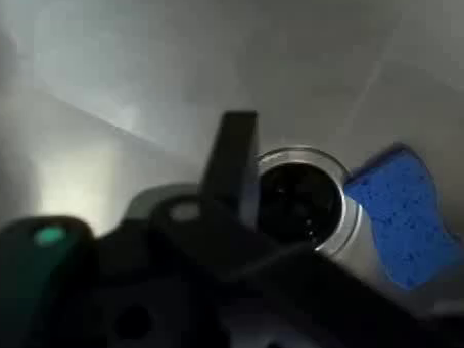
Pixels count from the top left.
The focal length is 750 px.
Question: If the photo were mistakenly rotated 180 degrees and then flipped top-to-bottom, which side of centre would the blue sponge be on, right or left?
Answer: left

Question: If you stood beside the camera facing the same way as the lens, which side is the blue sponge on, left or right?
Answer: right

